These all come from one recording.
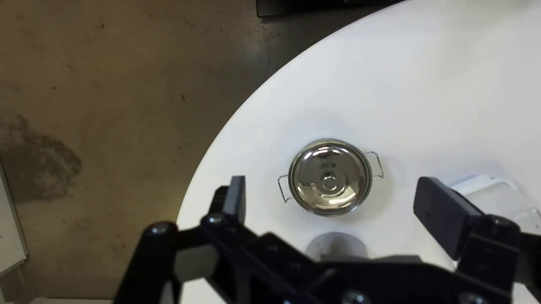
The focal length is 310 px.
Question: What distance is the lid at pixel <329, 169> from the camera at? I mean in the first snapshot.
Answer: 34.3 cm.

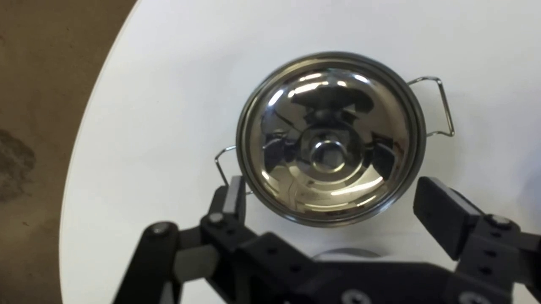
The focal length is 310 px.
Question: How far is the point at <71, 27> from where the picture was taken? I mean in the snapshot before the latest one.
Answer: 131.2 cm.

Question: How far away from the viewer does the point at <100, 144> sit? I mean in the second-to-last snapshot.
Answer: 142.5 cm.

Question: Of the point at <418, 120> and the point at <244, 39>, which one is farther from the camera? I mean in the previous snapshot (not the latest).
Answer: The point at <244, 39>.

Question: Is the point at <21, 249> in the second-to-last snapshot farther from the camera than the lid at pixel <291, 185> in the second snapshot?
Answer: Yes.

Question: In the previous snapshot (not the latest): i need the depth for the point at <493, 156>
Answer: 35.6 cm.

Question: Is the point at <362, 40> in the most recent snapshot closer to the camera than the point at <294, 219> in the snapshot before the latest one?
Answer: Yes.

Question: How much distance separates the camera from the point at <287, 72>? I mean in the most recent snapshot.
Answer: 15.6 cm.

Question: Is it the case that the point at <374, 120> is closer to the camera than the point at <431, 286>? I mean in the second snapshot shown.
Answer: No.

